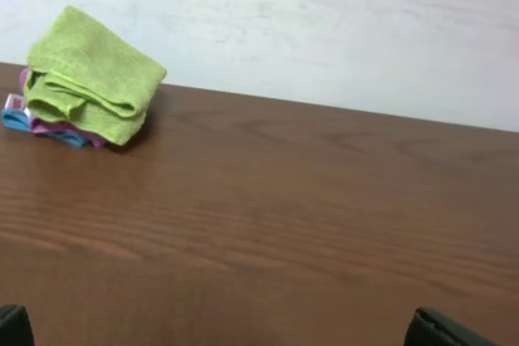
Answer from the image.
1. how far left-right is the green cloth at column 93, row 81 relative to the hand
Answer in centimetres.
12.1 cm left
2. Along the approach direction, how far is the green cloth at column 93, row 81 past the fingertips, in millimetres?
approximately 338 mm
